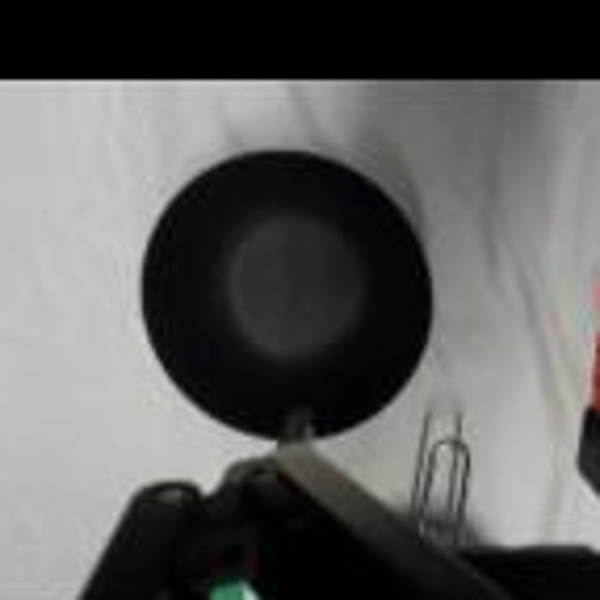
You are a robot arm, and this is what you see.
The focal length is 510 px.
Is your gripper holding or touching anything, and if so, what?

My gripper appears to be at the handle of a round black pan, though I can't tell for sure whether it has a firm grip.

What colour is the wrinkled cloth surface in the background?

Whitish grey

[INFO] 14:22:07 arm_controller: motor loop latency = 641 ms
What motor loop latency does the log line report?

641 ms

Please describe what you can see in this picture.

A round, dark pan-like object is seen from above over a wrinkled pale cloth, with dark gripper parts at the bottom, a looped metal wire object to the right and something reddish and black at the right edge.

Checking: how far is pixel (266, 383) from my camera right now, in cm?

about 36.3 cm

